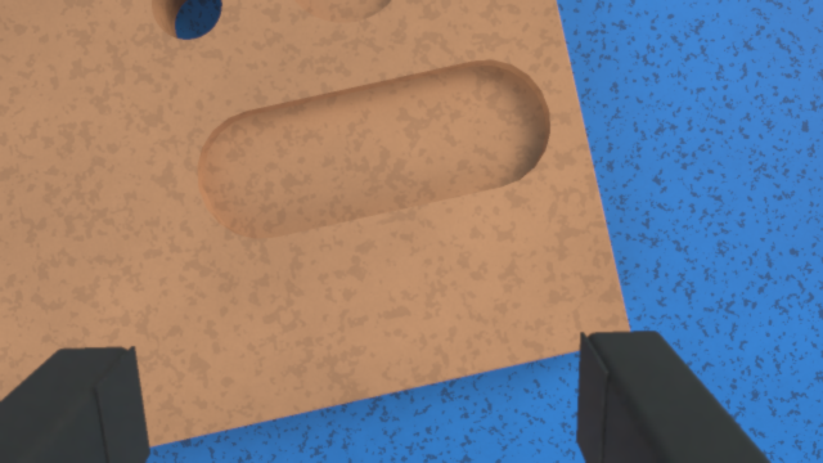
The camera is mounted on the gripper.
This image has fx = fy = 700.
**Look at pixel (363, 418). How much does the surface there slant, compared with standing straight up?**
90 deg.

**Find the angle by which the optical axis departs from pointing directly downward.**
1 deg.

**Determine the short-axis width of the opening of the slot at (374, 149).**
3.1 cm.

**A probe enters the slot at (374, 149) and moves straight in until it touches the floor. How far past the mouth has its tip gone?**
0.6 cm.

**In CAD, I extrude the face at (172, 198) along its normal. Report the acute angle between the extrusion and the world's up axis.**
0 deg.

